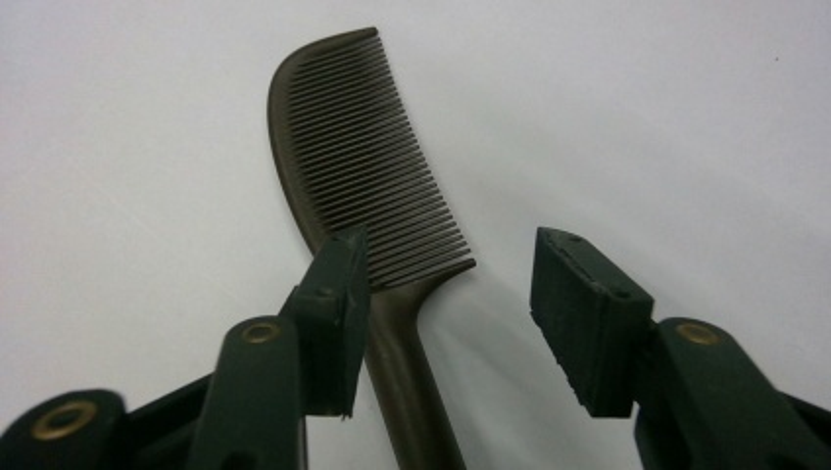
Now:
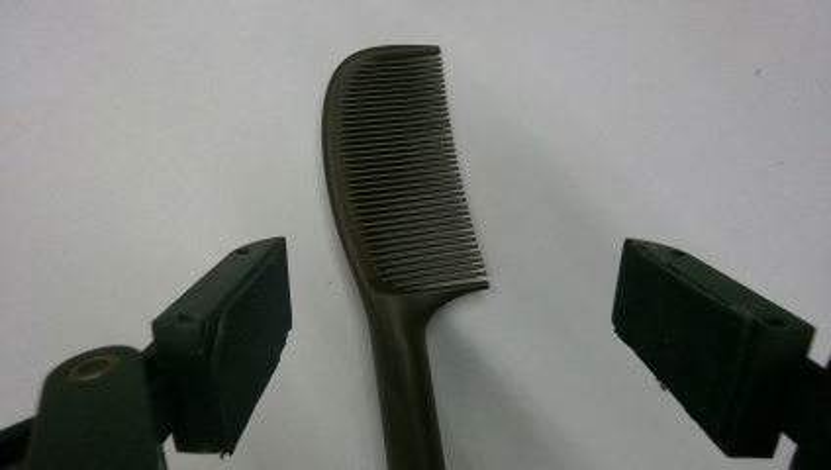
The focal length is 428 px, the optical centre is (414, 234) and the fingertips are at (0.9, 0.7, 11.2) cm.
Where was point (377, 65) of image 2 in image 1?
[315, 61]
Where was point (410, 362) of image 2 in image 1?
[406, 362]
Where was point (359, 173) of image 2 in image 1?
[315, 169]
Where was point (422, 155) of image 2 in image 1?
[379, 141]
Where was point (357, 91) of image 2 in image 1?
[299, 91]
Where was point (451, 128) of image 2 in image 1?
[405, 107]
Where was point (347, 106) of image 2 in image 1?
[292, 107]
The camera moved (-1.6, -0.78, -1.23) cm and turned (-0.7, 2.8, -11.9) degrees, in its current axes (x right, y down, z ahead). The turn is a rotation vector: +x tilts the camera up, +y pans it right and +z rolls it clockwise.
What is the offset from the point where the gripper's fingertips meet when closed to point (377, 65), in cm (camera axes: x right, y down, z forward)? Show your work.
In image 1: (315, 61)
Lens distortion: small
Without the rotation = (315, 61) rotated by (0.7, -2.8, 11.9) degrees = (331, 34)
Shift in x = 331 − 377 = -46 px
Pixels from centre = 331 − 414 = -83 px
Depth = (focal length × move right − pixels from centre × move ahead) / shift = (428 × (-1.6) − (-83) × (-1.23)) / (-46) = (-684.8 − 102.09) / (-46) = -786.89 / (-46) = 17.1 cm
Right of the camera = (x − centre x) × depth / focal length = (377 − 414) × 17.1 / 428 = -1.5 cm
Down from the camera = (y − centre y) × depth / focal length = (65 − 234) × 17.1 / 428 = -6.8 cm
Offset = (right, down, depth) − fingertips = (-1.5, -6.8, 17.1) − (0.9, 0.7, 11.2) = (-2.4, -7.5, 5.9) cm
Is that point where the fingertips would close? no
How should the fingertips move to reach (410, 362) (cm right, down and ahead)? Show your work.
In image 1: (406, 362)
Lens distortion: small
Without the rotation = (406, 362) rotated by (0.7, -2.8, 11.9) degrees = (360, 350)
Shift in x = 360 − 410 = -50 px
Pixels from centre = 360 − 414 = -54 px
Depth = (focal length × move right − pixels from centre × move ahead) / shift = (428 × (-1.6) − (-54) × (-1.23)) / (-50) = (-684.8 − 66.42) / (-50) = -751.22 / (-50) = 15.0 cm
Right of the camera = (x − centre x) × depth / focal length = (410 − 414) × 15.0 / 428 = -0.1 cm
Down from the camera = (y − centre y) × depth / focal length = (362 − 234) × 15.0 / 428 = 4.5 cm
Offset = (right, down, depth) − fingertips = (-0.1, 4.5, 15.0) − (0.9, 0.7, 11.2) = (-1.0, 3.8, 3.8) cm
Is that point where the fingertips would close? no
